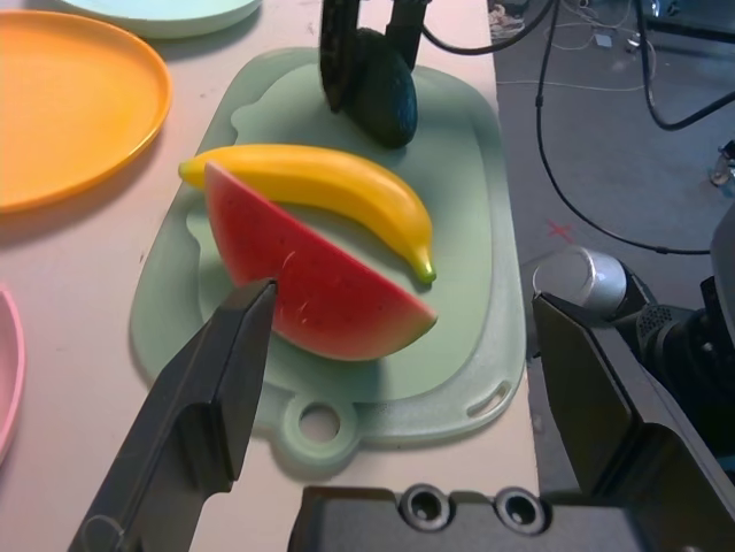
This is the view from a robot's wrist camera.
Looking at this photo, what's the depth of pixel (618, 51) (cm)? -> 220.4 centimeters
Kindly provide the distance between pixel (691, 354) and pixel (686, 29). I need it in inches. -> 107.5 inches
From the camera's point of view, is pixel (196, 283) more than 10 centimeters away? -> yep
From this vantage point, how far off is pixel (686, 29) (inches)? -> 89.9 inches
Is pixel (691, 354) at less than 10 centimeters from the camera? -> nope
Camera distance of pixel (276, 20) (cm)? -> 39.7 centimeters
